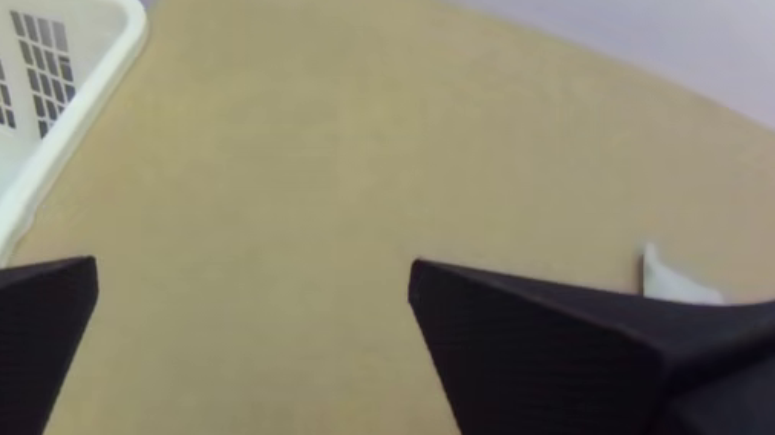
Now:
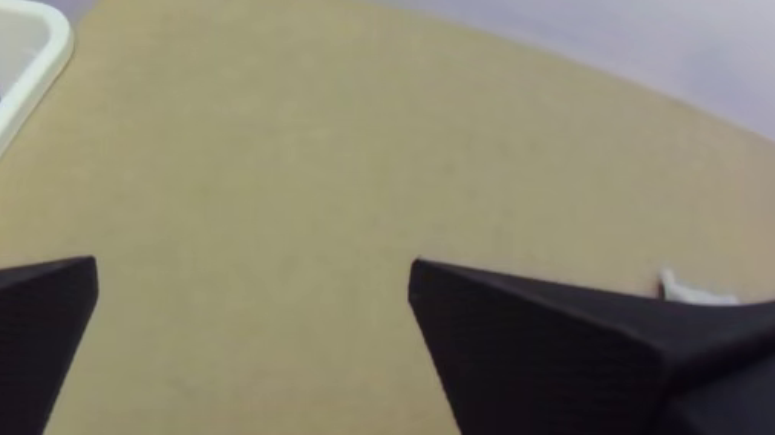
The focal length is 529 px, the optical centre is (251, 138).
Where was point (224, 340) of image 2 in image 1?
[290, 294]
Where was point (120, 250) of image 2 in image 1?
[199, 215]
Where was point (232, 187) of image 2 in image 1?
[297, 162]
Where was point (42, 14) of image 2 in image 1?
[119, 0]
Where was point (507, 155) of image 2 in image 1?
[540, 141]
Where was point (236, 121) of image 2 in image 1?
[300, 103]
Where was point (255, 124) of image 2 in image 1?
[316, 106]
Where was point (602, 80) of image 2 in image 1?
[631, 74]
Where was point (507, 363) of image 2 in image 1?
on the gripper
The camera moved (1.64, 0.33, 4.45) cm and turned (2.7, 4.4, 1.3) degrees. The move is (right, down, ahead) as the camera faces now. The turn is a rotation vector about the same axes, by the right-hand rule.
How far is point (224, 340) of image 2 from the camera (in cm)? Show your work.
In image 1: (290, 294)
Lens distortion: too large to triangulate
Depth by eye ≈ 25.8 cm
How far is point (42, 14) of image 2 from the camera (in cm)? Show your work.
In image 1: (119, 0)
Lens distortion: too large to triangulate
Depth by eye ≈ 40.8 cm
